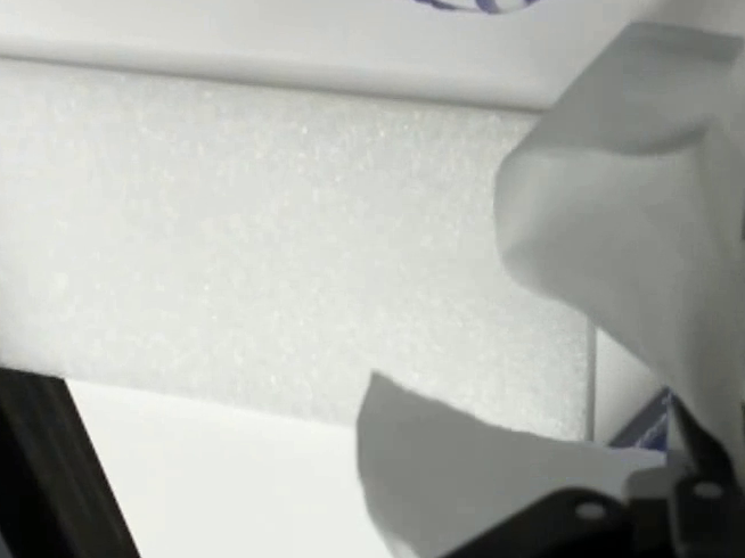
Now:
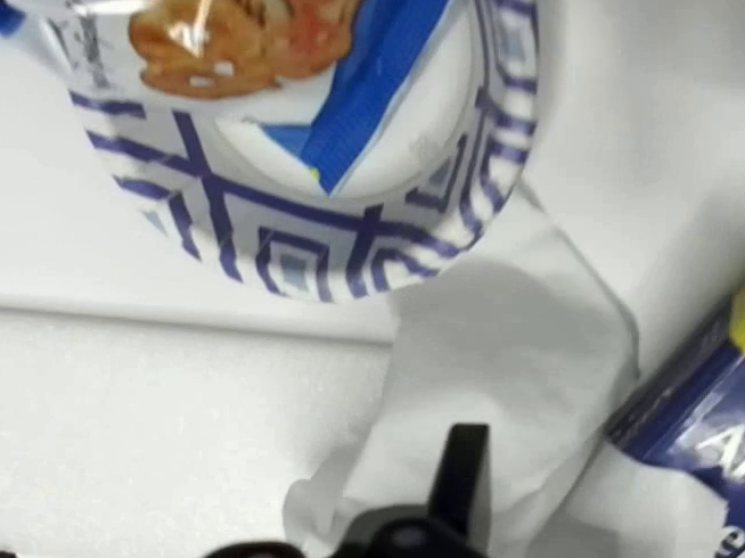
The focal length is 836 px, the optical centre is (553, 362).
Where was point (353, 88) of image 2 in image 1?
out of view
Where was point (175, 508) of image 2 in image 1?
[258, 324]
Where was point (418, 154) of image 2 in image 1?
out of view
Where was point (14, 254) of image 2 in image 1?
out of view
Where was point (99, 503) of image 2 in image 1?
[168, 316]
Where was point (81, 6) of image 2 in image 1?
out of view
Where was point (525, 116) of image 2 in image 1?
out of view
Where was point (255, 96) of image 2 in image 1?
out of view
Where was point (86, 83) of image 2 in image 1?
out of view
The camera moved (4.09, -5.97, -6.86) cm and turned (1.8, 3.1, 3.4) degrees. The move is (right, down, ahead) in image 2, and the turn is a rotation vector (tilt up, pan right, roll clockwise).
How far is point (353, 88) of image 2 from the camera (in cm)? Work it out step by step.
Same point in image 1: out of view, so can't triangulate
Estimated depth: about 26.1 cm
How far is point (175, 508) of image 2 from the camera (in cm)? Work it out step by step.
Same point in image 1: (258, 324)
Lens distortion: small
With the camera's turn undone = (258, 324) rotated by (-1.8, -3.1, -3.4) degrees = (205, 369)
Disparity in y = 369 - 508 = -139 px
Pixels from centre = 369 - 362 = 7 px
Depth = (focal length * move down - pixels from centre * move ahead) / disparity = (836 * (-5.97) - 7 * (-6.86)) / (-139) = (-4990.92 - (-48.02)) / (-139) = -4942.9 / (-139) = 35.6 cm
